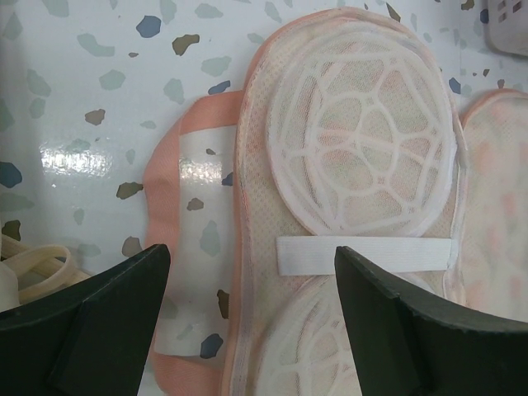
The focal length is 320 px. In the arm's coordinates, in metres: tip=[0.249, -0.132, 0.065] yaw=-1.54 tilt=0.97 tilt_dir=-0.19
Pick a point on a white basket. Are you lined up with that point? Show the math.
White basket: at (508, 14)
Where the gripper would land, going straight down: (227, 247)
Gap right in the image ≈ 0.229 m
Gap up in the image ≈ 0.192 m
Image right, in the arm's axes = (cos(yaw), sin(yaw)) = (cos(-1.54), sin(-1.54)) = (0.031, -1.000)
Image up, in the arm's axes = (-sin(yaw), cos(yaw)) = (1.000, 0.031)
Move = gap right × image right + gap up × image up = 0.229 × (0.031, -1.000) + 0.192 × (1.000, 0.031) = (0.199, -0.223) m
Target = tip + move = (0.249, -0.132) + (0.199, -0.223) = (0.448, -0.355) m
Length of the move = √(0.199² + (-0.223)²) = 0.299 m
Lined up (within 0.02 m)? 0.299 ≥ 0.02, so no
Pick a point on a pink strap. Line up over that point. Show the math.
Pink strap: at (180, 377)
Where the gripper would land, going straight down: (227, 247)
Gap right in the image ≈ -0.026 m
Gap up in the image ≈ -0.073 m
Image right, in the arm's axes = (cos(yaw), sin(yaw)) = (cos(-1.54), sin(-1.54)) = (0.031, -1.000)
Image up, in the arm's axes = (-sin(yaw), cos(yaw)) = (1.000, 0.031)
Move = gap right × image right + gap up × image up = -0.026 × (0.031, -1.000) + (-0.073) × (1.000, 0.031) = (-0.074, 0.024) m
Target = tip + move = (0.249, -0.132) + (-0.074, 0.024) = (0.175, -0.108) m
Length of the move = √((-0.074)² + 0.024²) = 0.078 m
Already lined up (within 0.02 m)? 0.078 ≥ 0.02, so no
